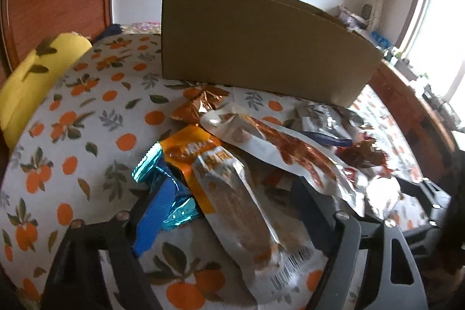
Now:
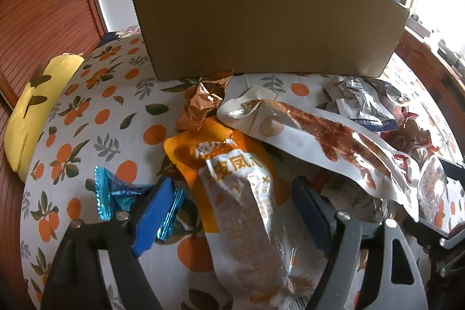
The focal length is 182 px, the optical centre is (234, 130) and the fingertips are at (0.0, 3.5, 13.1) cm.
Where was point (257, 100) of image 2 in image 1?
[232, 113]
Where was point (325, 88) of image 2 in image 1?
[296, 108]
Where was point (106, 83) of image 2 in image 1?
[115, 69]
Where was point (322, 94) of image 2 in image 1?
[292, 112]
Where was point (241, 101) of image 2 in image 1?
[219, 113]
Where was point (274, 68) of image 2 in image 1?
[259, 86]
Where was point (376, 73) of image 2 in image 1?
[346, 104]
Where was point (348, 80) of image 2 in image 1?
[318, 105]
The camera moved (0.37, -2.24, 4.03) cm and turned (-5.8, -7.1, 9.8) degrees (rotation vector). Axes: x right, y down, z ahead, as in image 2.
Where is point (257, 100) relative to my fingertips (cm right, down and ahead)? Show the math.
In image 1: (232, 113)
Lens distortion: small
Corrected for the turn = (232, 113) rotated by (5.8, 7.1, -9.8) degrees = (250, 93)
Shift in x = 250 - 257 = -7 px, too small to triangulate
Estimated depth: about 14.0 cm
Right of the camera = (x - centre x) * depth / focal length = (257 - 234) * 14.0 / 182 = 1.8 cm
Down from the camera = (y - centre y) * depth / focal length = (100 - 130) * 14.0 / 182 = -2.3 cm
Offset = (right, down, depth) - fingertips = (1.8, -2.3, 14.0) - (0.0, 3.5, 13.1) = (1.8, -5.8, 0.9) cm
Between the fingers? no
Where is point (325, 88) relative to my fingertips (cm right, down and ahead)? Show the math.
In image 1: (296, 108)
Lens distortion: too large to triangulate
Estimated depth: about 17.7 cm
Right of the camera: about 9.9 cm
Down from the camera: about -4.6 cm
Offset = (right, down, depth) - fingertips = (9.9, -4.6, 17.7) - (0.0, 3.5, 13.1) = (9.9, -8.1, 4.6) cm
Between the fingers? no
